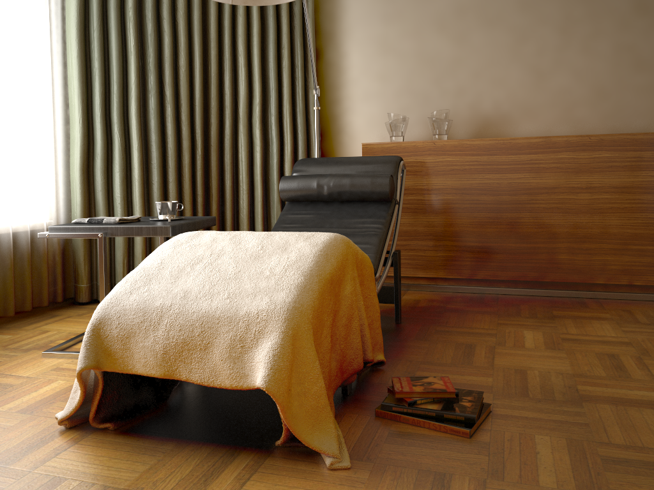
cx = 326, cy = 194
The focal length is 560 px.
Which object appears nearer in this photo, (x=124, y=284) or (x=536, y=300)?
(x=124, y=284)

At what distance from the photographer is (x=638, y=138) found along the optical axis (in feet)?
9.82

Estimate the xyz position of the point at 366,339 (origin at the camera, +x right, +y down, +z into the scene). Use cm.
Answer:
(13, 47, 183)

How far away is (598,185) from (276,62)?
205 centimetres

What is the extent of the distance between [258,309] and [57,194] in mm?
2087

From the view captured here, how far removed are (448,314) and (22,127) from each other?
2329 mm

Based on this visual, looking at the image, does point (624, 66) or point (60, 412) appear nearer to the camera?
point (60, 412)

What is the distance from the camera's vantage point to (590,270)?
3.08m

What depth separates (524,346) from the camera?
7.40 ft

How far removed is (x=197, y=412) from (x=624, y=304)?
90.9 inches

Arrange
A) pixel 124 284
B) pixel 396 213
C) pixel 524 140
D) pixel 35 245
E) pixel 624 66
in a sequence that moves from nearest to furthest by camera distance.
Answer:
pixel 124 284 < pixel 396 213 < pixel 35 245 < pixel 524 140 < pixel 624 66

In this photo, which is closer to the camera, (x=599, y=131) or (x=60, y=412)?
(x=60, y=412)

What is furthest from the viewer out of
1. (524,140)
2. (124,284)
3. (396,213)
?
(524,140)

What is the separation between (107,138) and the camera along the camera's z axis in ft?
10.6

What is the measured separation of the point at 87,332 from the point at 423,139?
270 cm

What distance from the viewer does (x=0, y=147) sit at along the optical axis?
8.97 feet

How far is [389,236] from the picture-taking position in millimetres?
2557

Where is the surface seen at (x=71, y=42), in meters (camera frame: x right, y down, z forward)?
(-1.40, -0.83, 3.09)

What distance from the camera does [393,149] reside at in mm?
3392

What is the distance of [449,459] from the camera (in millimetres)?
1375

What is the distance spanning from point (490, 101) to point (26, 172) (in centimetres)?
273

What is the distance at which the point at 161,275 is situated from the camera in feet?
5.38

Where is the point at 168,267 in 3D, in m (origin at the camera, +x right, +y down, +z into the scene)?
(-0.47, 0.22, 1.68)
